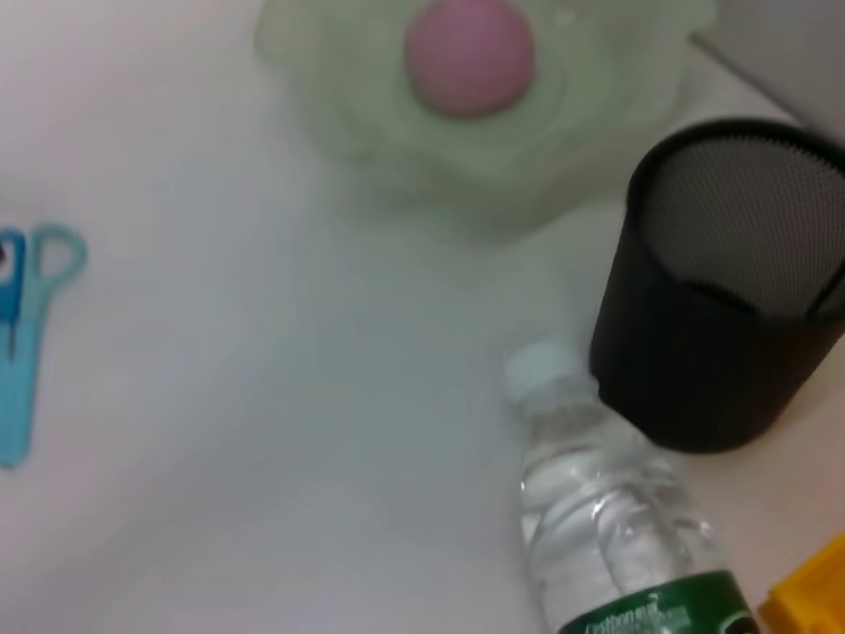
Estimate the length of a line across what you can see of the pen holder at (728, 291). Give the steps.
True size ≈ 12.6 cm
Edge pixels: (690, 452), (769, 122)
Apparent size = sqrt((769 - 690)^2 + (452 - 122)^2) = 339 px
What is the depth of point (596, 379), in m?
0.323
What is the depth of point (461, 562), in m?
0.298
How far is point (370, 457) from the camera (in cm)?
32.1
